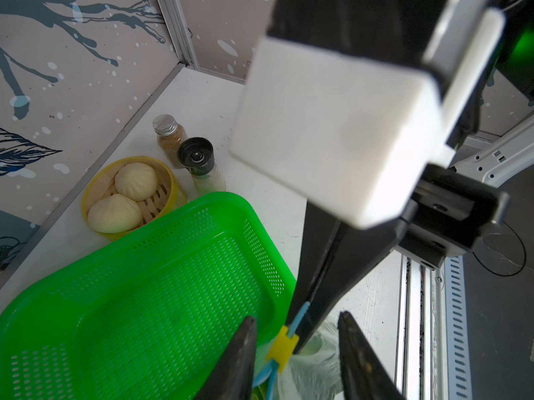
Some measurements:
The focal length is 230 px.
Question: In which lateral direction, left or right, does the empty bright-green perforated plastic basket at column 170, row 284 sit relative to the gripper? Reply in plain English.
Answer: Measured against the claw, the empty bright-green perforated plastic basket at column 170, row 284 lies left.

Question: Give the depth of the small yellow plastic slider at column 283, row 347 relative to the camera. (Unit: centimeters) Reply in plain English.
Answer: The small yellow plastic slider at column 283, row 347 is at a depth of 10.7 cm.

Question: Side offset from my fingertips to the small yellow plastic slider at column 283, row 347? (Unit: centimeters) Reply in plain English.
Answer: For the fingers to line up with the small yellow plastic slider at column 283, row 347, the hand should shift 0.5 cm left.

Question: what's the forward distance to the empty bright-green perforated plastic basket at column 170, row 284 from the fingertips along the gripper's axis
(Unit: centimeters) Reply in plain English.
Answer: The forward distance from the fingertips along the gripper's axis to the empty bright-green perforated plastic basket at column 170, row 284 is 24.1 cm.

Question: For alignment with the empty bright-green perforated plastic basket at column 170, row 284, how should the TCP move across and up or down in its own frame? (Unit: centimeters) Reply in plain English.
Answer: The alignment correction needed for the empty bright-green perforated plastic basket at column 170, row 284 in the end effector's frame is 23.2 cm left and 23.8 cm down.

